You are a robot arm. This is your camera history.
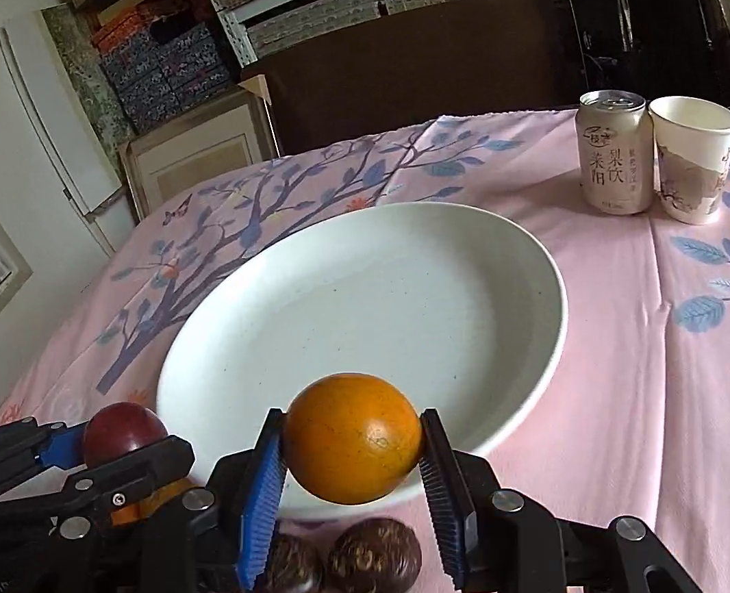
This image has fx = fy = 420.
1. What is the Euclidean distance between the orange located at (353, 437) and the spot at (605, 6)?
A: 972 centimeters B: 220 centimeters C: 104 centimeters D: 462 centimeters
C
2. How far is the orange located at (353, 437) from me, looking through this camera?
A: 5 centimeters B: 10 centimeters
B
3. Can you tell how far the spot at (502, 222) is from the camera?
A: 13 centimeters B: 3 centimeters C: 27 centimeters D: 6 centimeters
C
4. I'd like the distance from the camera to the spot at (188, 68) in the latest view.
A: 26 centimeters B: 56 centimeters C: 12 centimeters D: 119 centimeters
D
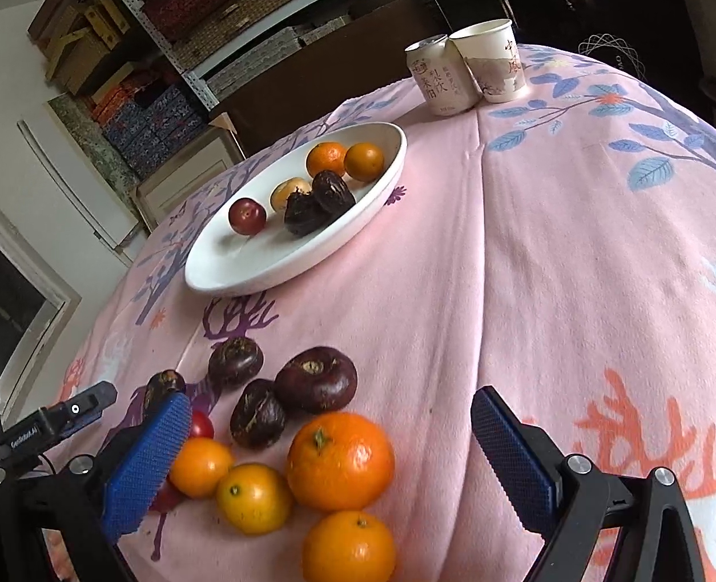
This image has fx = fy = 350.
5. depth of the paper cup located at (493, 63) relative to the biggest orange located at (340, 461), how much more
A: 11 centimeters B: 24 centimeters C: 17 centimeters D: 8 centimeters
C
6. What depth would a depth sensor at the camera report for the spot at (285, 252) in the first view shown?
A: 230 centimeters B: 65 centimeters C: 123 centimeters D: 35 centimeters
D
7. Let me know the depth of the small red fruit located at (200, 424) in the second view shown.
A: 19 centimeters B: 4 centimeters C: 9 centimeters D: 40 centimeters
A
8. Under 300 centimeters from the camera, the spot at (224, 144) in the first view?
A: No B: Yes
B
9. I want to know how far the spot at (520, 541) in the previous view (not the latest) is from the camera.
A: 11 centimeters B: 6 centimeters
B
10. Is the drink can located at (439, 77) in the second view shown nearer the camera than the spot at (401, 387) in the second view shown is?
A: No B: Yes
A
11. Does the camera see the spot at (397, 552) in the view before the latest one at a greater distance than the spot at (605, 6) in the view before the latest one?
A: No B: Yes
A
